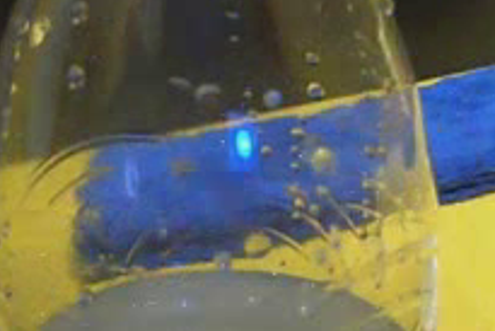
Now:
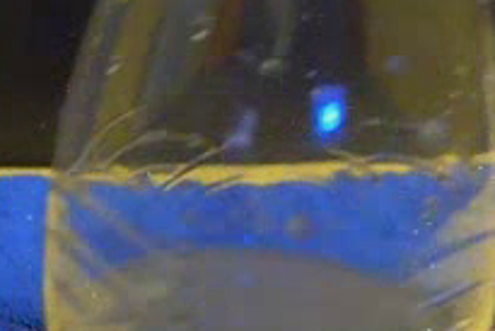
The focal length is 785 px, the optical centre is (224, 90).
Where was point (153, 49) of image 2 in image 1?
moved
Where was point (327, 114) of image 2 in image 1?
moved
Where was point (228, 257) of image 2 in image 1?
moved
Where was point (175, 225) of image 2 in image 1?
moved
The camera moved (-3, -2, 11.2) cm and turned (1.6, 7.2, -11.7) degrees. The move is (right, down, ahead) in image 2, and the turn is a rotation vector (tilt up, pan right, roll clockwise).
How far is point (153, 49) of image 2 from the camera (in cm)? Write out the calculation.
Same point in image 1: it moved, so can't triangulate
Estimated depth ≈ 8.9 cm
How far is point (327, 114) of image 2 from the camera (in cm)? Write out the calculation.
Same point in image 1: it moved, so can't triangulate
Estimated depth ≈ 8.4 cm
